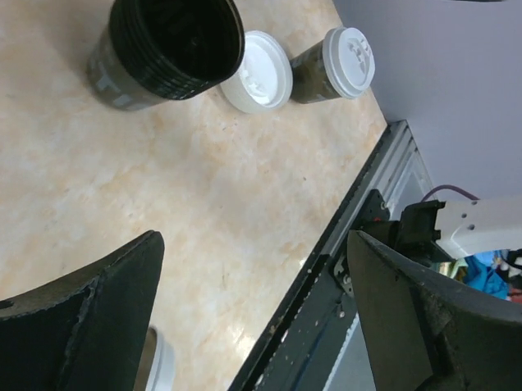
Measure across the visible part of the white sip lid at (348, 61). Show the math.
Real span ≈ 8.7 cm
Edges: (341, 27), (357, 97)
Span in the image = √((357 − 341)² + (97 − 27)²) = 72 px
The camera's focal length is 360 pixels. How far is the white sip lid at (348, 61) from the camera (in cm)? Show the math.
Depth = focal length × real span / span in the image = 360 × 8.7 / 72 = 43.5 cm
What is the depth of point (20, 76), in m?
0.285
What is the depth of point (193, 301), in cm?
37.8
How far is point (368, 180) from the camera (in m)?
0.638
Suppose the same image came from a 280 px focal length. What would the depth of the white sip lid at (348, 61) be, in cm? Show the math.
Depth = focal length × real span / span in the image = 280 × 8.7 / 72 = 33.8 cm
